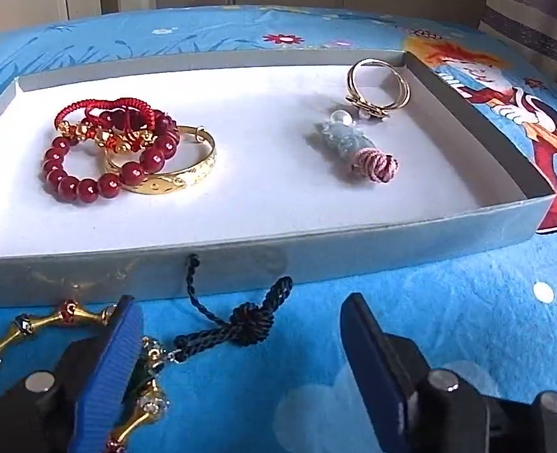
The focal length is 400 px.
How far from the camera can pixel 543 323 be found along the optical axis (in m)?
0.150

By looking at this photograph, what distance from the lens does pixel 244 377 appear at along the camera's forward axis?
0.130 m

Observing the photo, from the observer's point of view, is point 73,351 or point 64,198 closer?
point 73,351

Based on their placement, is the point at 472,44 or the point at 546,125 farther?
the point at 472,44

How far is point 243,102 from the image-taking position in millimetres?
251

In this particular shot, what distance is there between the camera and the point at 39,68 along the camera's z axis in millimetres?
311

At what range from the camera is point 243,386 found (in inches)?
5.02

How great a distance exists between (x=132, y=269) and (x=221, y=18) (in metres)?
0.383

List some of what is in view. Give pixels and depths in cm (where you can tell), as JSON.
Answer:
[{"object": "jade charm", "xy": [348, 147], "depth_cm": 20.8}, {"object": "black tassel cord", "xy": [244, 319]}, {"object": "gold bangle", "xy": [179, 173]}, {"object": "grey tray", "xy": [88, 274], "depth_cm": 12.8}, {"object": "gold link bracelet", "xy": [45, 320]}]

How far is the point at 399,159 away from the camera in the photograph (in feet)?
0.735

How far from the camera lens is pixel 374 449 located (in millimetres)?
113

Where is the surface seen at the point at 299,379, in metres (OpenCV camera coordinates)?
(0.008, 0.052, 0.131)

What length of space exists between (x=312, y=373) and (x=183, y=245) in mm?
62

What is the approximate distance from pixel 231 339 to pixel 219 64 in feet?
0.631

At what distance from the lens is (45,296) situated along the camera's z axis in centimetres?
13.3

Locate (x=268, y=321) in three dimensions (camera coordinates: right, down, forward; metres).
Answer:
(-0.003, 0.033, 0.139)

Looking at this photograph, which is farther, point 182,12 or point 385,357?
point 182,12

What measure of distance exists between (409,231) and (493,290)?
59mm
